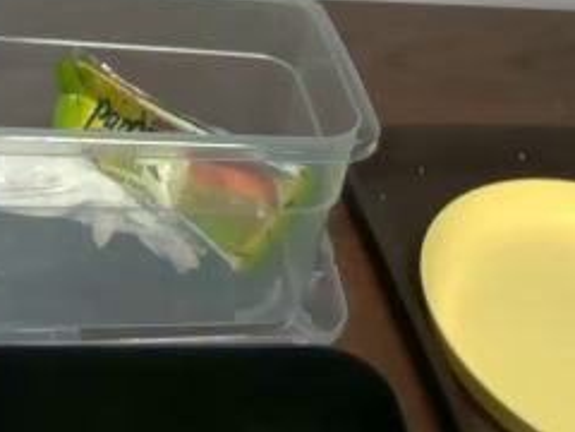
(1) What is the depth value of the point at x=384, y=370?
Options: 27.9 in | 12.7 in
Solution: 12.7 in
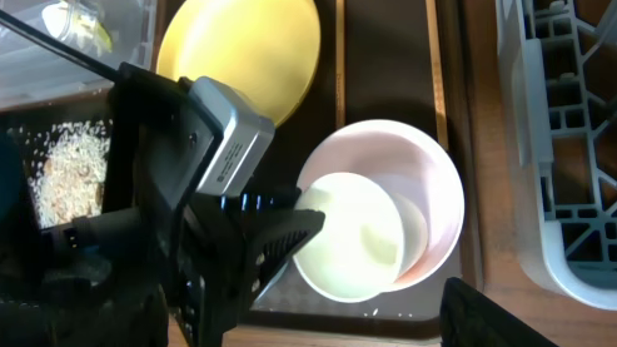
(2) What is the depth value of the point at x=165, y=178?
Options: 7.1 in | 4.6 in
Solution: 7.1 in
